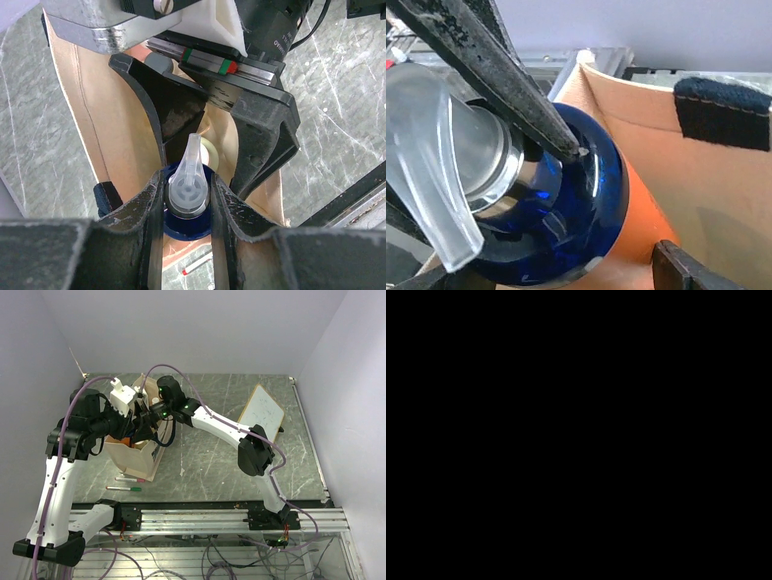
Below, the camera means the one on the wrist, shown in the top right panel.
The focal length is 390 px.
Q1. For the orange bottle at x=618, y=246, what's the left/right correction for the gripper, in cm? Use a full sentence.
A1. Relative to the jaws, the side-to-side position of the orange bottle at x=618, y=246 is 1.1 cm right.

